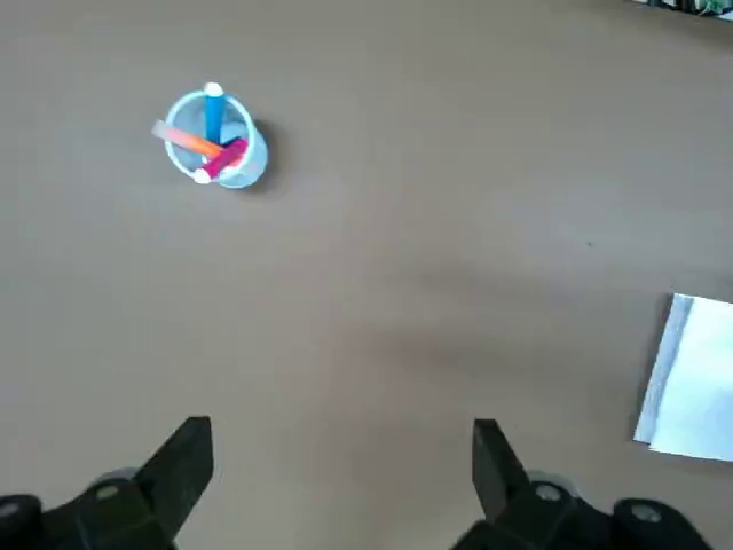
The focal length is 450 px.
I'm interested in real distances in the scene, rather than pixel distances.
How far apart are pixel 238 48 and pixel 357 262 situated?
296 millimetres

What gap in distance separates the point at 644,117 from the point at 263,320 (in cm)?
54.9

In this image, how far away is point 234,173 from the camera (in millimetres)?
459

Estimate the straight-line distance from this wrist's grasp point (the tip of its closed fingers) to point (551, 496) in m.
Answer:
0.079

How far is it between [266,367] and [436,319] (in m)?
0.232

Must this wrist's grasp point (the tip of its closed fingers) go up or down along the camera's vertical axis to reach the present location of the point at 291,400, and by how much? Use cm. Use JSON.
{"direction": "down", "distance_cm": 10.8}

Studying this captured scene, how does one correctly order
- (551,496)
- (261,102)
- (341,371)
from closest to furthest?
(551,496), (261,102), (341,371)

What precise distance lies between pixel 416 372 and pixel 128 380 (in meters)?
0.378

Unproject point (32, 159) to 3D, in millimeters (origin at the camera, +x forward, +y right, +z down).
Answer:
(539, -411, -149)

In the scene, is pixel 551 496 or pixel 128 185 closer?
pixel 551 496

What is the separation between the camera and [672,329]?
594 mm

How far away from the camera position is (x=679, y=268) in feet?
1.917

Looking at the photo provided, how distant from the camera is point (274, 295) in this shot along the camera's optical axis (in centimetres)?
57.1

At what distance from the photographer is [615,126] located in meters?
0.558

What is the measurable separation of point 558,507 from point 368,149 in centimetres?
50.9

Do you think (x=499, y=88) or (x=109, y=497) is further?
(x=499, y=88)

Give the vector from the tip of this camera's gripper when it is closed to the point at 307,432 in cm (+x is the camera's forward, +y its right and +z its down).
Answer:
(44.0, -7.4, 15.3)

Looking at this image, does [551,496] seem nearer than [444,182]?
Yes

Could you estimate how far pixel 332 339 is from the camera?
0.581 meters

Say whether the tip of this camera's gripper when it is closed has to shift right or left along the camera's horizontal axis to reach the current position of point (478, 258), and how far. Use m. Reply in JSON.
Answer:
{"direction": "right", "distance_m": 0.150}

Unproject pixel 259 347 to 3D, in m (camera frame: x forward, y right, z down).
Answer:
(0.579, -0.142, 0.087)

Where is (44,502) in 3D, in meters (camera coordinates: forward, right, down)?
(0.596, -0.438, 0.299)

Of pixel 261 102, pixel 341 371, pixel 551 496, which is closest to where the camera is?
pixel 551 496

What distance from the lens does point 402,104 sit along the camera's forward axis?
54.6 centimetres

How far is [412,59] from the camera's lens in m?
0.540

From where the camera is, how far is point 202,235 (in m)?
0.558

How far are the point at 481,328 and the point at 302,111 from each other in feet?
1.171
